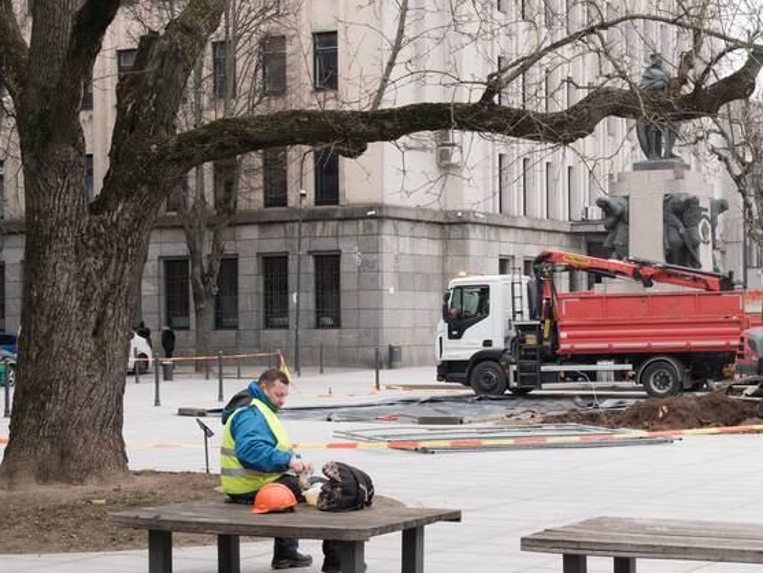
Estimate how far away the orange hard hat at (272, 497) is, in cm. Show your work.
Edge pixels: (253, 500), (297, 500)
Actual size ~ 26.2 cm
Size in the image = 297 - 253 = 44 px
Focal length ~ 1620 px
Depth = focal length * actual size / size in the image = 1620 * 26.2 / 44 = 964.6 cm
